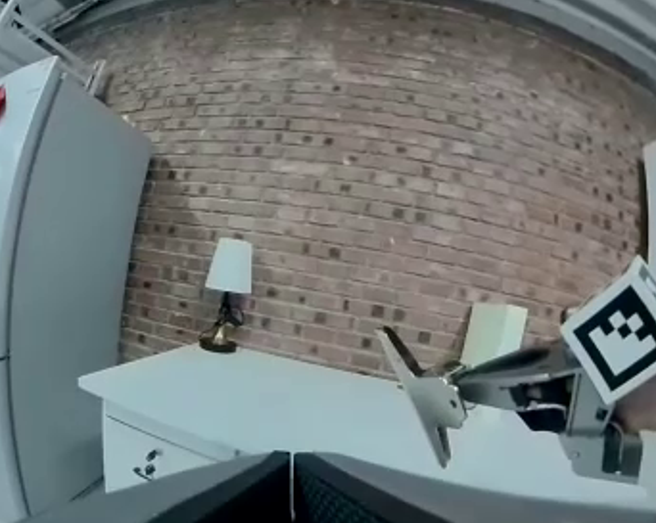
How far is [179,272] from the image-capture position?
1.045 m

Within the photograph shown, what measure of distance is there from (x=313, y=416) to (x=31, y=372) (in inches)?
32.77

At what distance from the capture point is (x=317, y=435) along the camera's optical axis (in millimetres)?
468

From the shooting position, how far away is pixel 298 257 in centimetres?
102.9

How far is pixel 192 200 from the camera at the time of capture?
3.554 ft

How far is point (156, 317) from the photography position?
1.026 metres

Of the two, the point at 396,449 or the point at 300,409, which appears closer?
the point at 396,449

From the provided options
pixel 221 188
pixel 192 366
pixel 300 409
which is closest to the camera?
pixel 300 409

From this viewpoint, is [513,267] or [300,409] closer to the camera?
[300,409]

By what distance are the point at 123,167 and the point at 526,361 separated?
47.96 inches

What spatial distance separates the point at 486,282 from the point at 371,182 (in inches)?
21.24

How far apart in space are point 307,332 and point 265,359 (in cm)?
17.7

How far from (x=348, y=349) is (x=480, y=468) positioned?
59.6 centimetres

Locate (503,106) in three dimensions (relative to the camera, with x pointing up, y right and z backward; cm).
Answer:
(65.3, 72.0, -108.4)

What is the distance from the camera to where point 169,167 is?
111.2 centimetres

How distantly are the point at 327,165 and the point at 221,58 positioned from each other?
29.78 inches

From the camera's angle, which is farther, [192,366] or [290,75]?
[290,75]

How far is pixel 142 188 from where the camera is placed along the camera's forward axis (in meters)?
1.108

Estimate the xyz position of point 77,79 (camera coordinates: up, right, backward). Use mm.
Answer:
(1003, -1212, -1078)

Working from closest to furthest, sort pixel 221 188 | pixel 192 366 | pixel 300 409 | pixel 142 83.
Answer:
pixel 300 409
pixel 192 366
pixel 221 188
pixel 142 83

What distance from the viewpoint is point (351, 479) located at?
0.074 metres

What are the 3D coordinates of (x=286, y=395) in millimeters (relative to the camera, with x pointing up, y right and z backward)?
(-319, -95, -634)

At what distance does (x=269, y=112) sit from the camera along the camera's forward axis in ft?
3.671
